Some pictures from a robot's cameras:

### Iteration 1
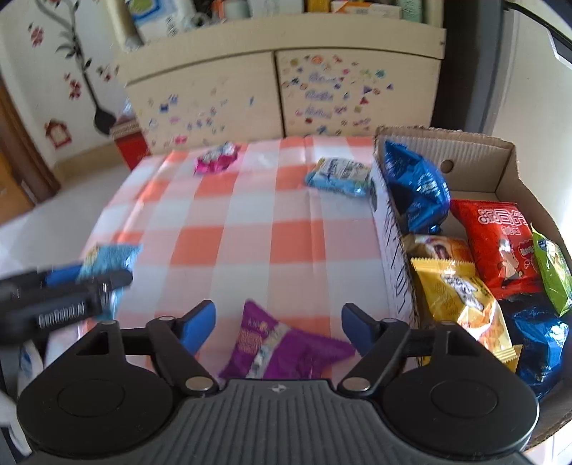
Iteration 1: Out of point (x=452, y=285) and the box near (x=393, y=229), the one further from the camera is the box near (x=393, y=229).
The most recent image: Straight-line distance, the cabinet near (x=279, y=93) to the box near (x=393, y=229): 0.301 m.

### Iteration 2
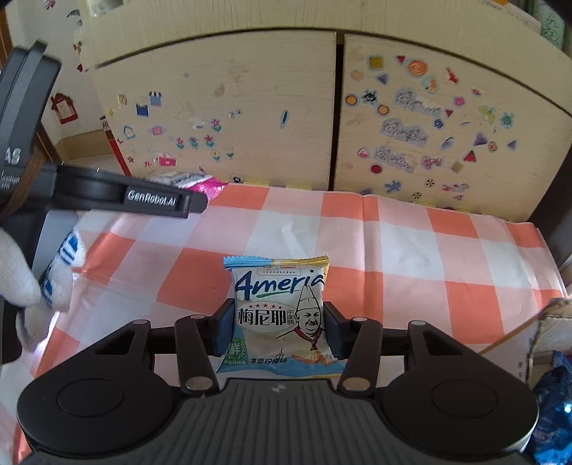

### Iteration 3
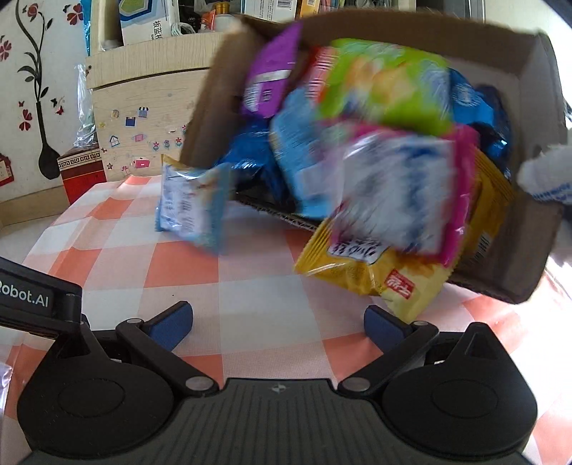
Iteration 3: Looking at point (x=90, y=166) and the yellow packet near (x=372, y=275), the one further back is point (x=90, y=166).
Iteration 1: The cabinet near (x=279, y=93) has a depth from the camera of 0.369 m.
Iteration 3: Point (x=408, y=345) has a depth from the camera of 0.070 m.
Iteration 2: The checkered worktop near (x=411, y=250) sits 0.201 m from the camera.
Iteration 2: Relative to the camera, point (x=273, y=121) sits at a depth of 0.219 m.
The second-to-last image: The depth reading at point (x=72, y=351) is 0.151 m.
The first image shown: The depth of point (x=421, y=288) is 0.147 m.
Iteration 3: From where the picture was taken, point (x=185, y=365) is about 0.063 m away.
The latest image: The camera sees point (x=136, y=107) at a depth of 0.311 m.
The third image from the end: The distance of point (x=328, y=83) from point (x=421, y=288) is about 0.338 m.
